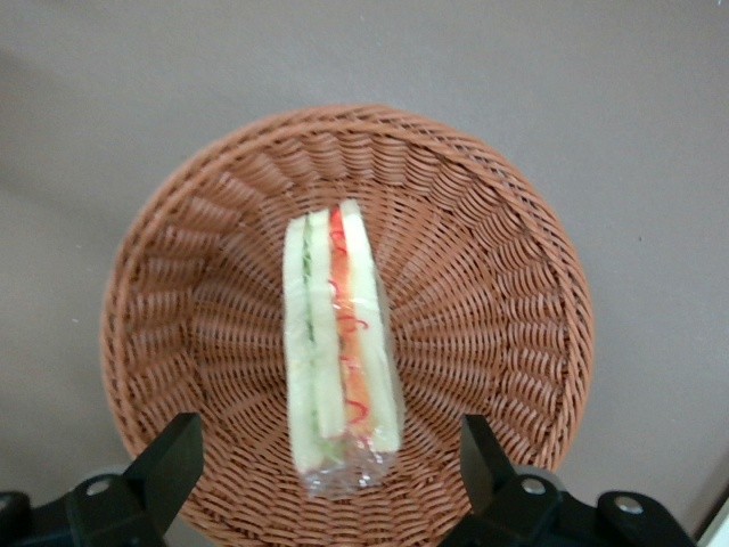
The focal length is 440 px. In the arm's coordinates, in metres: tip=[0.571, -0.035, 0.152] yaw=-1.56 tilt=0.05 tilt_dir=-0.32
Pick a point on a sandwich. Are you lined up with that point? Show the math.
Sandwich: pixel (338, 341)
Where the gripper would land: (339, 384)
Error right in the image ≈ -0.001 m
Error up in the image ≈ 0.016 m
Image right, in the arm's axes = (cos(yaw), sin(yaw)) = (cos(-1.56), sin(-1.56)) = (0.011, -1.000)
Image up, in the arm's axes = (-sin(yaw), cos(yaw)) = (1.000, 0.011)
Move = error right × image right + error up × image up = -0.001 × (0.011, -1.000) + 0.016 × (1.000, 0.011) = (0.016, 0.001) m
Target = tip + move = (0.571, -0.035) + (0.016, 0.001) = (0.587, -0.034) m
Distance to move = √(0.016² + 0.001²) = 0.016 m
Lined up (within 0.02 m)? 0.016 < 0.02, so yes
